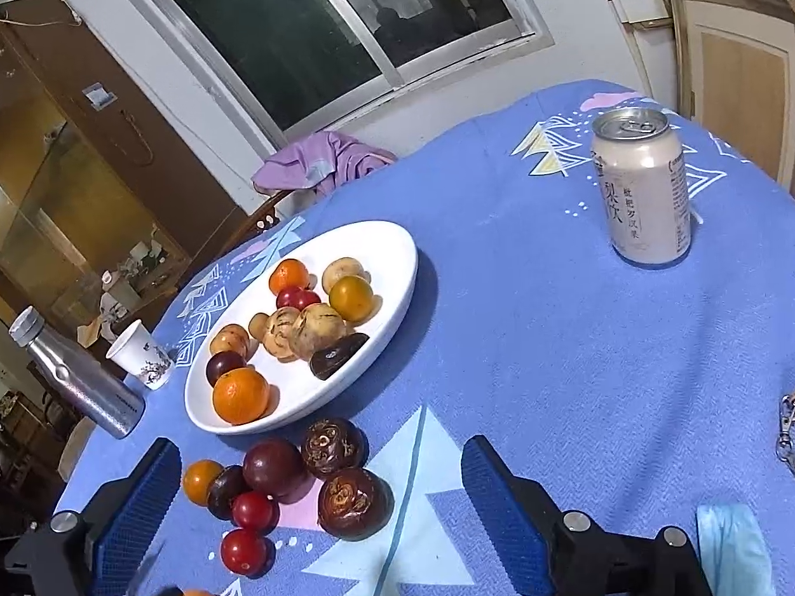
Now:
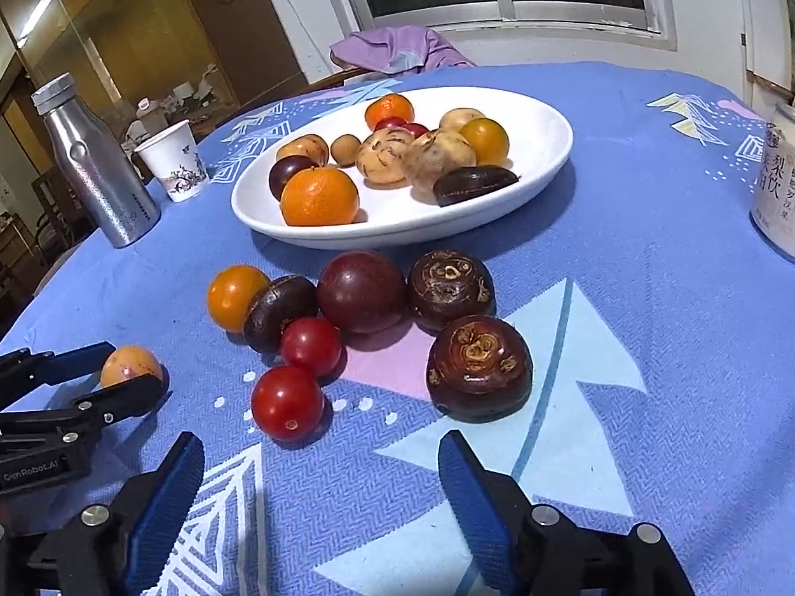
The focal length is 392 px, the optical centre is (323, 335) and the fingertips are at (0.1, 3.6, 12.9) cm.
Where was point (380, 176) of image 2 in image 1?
[281, 354]
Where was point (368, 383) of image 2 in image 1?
[293, 526]
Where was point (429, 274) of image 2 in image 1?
[309, 446]
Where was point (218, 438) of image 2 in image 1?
[214, 580]
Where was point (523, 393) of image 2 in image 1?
[385, 514]
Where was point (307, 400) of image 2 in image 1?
[253, 548]
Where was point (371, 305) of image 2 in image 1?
[278, 478]
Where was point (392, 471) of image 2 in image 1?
[312, 581]
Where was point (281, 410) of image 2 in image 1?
[238, 558]
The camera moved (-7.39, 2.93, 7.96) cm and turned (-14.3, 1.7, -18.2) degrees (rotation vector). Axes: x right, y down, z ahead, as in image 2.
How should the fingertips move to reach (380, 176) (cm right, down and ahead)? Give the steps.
In image 1: (281, 354)
Lens distortion: small
Corrected for the turn = (281, 354) rotated by (14.3, -1.7, 18.2) degrees = (280, 240)
Shift in x = 280 - 380 = -100 px
Pixels from centre = 280 - 323 = -43 px
Depth = (focal length · move right - pixels from centre · move ahead) / shift = (392 · (-7.39) - (-43) · 7.96) / (-100) = (-2896.88 - (-342.28)) / (-100) = -2554.6 / (-100) = 25.5 cm
Right of the camera ≈ 4.0 cm
Down from the camera ≈ -11.1 cm
From the fingertips = (right, down, depth) - fingertips = (4.0, -11.1, 25.5) - (0.1, 3.6, 12.9) = (3.9, -14.7, 12.6) cm
Between the fingers? no
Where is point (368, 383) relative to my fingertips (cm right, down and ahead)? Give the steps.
In image 1: (293, 526)
Lens distortion: too large to triangulate
Estimated depth ≈ 17.0 cm
Right of the camera = (x - centre x) · depth / focal length = (368 - 323) · 17.0 / 392 = 2.0 cm
Down from the camera = (y - centre y) · depth / focal length = (383 - 335) · 17.0 / 392 = 2.1 cm
From the fingertips = (right, down, depth) - fingertips = (2.0, 2.1, 17.0) - (0.1, 3.6, 12.9) = (1.9, -1.5, 4.1) cm
Between the fingers? no
